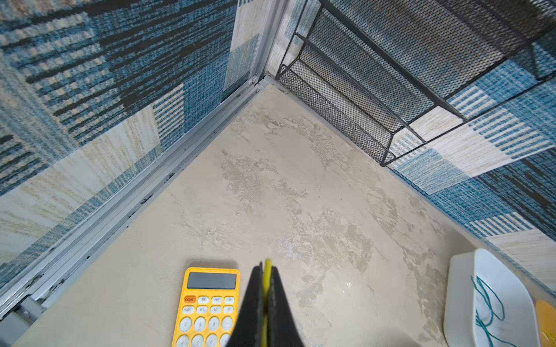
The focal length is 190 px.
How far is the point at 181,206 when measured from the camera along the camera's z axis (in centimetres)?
35.4

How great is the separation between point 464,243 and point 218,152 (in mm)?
710

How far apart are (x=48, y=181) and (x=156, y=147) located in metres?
0.17

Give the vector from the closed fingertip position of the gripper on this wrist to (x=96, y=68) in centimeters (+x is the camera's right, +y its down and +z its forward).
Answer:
(-18.7, -15.3, 12.1)

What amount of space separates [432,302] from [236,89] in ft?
2.29

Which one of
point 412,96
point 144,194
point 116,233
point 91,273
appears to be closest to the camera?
point 91,273

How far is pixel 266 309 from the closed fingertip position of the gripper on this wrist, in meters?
0.02

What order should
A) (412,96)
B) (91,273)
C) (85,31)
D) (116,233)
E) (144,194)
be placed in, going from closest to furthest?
(85,31) < (91,273) < (116,233) < (144,194) < (412,96)

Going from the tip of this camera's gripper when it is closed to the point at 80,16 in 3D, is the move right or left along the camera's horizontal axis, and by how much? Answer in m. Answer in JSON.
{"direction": "left", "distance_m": 0.168}

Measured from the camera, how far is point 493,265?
473mm

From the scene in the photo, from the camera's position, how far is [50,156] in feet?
0.75

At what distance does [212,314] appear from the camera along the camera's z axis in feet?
0.95

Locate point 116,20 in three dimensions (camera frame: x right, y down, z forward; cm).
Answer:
(-15.7, -14.5, 20.4)

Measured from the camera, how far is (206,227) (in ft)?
1.15

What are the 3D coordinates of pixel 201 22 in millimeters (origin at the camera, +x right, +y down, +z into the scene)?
(-102, -214, 308)

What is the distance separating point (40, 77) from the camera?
0.18m

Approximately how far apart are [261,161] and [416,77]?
1.277 feet

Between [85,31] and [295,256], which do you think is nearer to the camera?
[85,31]

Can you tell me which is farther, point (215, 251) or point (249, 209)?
point (249, 209)

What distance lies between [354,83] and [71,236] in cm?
64.7

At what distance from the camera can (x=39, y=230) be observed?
0.28 meters

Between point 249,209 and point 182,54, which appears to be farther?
point 249,209

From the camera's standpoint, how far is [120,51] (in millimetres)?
225

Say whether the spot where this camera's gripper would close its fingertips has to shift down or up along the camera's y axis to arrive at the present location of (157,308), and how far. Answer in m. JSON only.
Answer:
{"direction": "down", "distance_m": 0.142}

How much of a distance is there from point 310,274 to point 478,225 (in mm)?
592

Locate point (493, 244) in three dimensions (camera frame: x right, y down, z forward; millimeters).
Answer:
(696, 220, 599)

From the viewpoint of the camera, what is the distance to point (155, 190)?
0.37m
